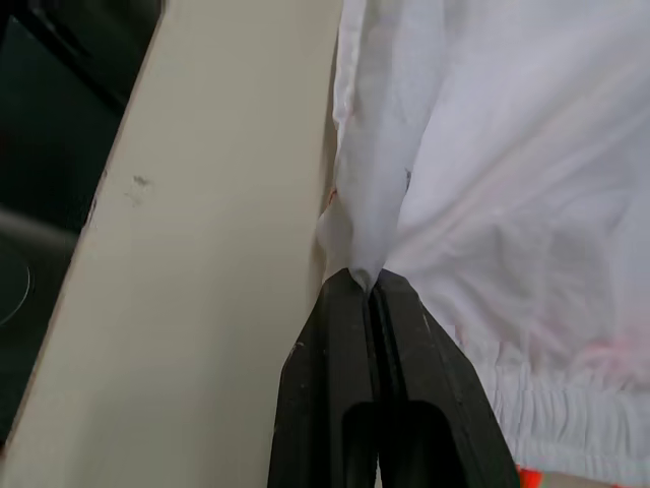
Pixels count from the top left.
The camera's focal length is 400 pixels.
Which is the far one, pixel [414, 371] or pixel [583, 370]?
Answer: Pixel [583, 370]
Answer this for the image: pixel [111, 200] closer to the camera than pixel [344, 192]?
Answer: No
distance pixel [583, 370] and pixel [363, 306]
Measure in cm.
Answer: 7.1 cm
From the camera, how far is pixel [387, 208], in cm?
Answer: 8.6 cm
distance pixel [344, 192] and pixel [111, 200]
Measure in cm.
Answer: 8.6 cm
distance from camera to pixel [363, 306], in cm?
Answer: 7.6 cm
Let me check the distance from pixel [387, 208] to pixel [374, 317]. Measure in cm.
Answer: 2.4 cm
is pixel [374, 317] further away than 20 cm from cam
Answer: No
